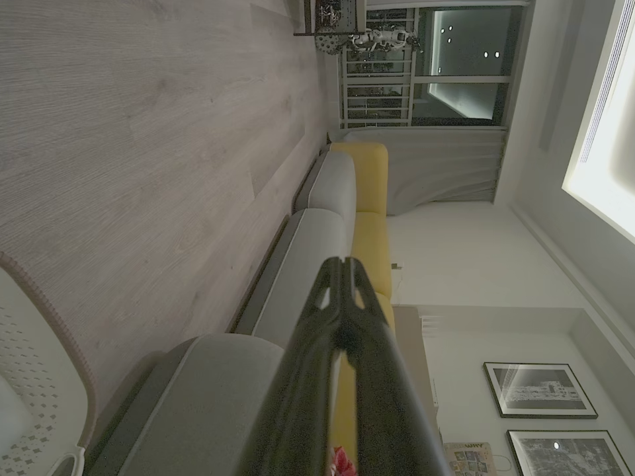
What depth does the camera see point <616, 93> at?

Maybe 2.48 metres.

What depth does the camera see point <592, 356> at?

Maybe 2.24 metres.

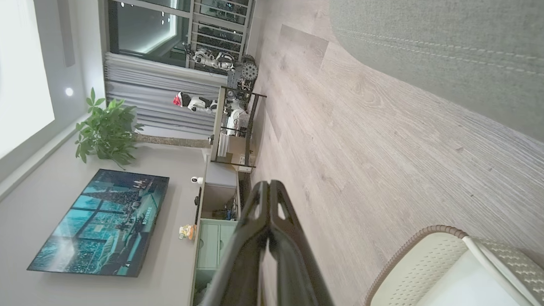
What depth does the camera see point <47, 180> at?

Maybe 2.53 metres.

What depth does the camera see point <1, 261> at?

Maybe 1.73 metres.

